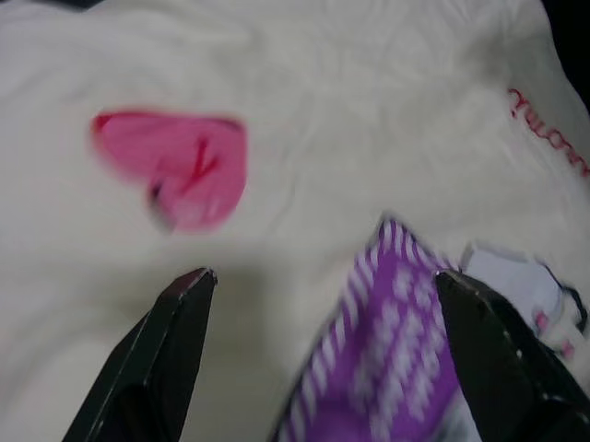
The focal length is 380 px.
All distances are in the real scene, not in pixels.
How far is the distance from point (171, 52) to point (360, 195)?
0.152 metres

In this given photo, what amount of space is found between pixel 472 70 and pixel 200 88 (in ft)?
0.694

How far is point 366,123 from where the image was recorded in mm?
242

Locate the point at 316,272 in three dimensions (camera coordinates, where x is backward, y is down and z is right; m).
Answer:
(-0.206, 0.029, 0.012)

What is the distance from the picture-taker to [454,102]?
10.69 inches

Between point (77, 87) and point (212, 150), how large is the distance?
0.316 feet

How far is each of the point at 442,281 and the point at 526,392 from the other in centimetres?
4.1

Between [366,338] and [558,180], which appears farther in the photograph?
[558,180]

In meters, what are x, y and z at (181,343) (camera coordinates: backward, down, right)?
(-0.082, 0.027, -0.025)

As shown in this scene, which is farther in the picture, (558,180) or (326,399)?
(558,180)

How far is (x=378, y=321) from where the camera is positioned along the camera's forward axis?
0.653 feet

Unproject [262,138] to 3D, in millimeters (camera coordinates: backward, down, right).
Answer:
(-220, -48, -19)

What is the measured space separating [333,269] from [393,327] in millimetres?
44

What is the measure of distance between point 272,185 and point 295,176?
1.4 centimetres

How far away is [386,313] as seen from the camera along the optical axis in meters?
0.201

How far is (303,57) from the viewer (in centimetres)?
24.3

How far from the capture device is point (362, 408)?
183 mm

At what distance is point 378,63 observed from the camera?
260 millimetres

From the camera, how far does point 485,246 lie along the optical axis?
0.239 meters

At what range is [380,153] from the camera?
23.9 cm
